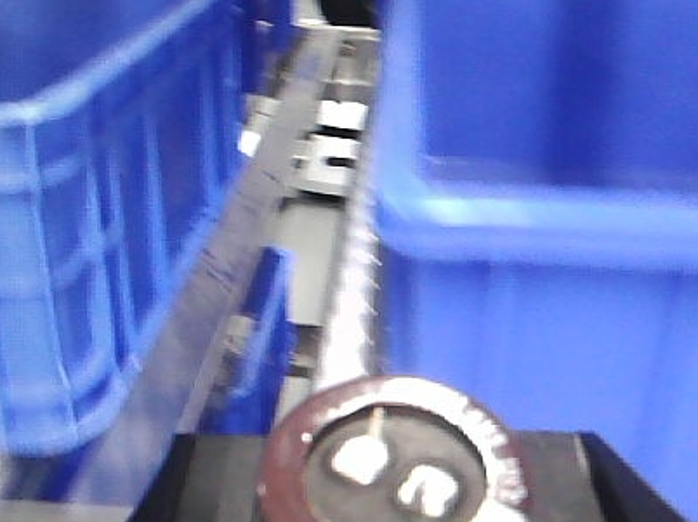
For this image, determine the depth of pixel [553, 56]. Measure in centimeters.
70.1
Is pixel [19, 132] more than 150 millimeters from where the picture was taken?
yep
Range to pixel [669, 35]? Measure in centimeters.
68.5
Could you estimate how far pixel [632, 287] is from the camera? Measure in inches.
11.6
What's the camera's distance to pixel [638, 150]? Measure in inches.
28.7
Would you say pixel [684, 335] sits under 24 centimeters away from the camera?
nope
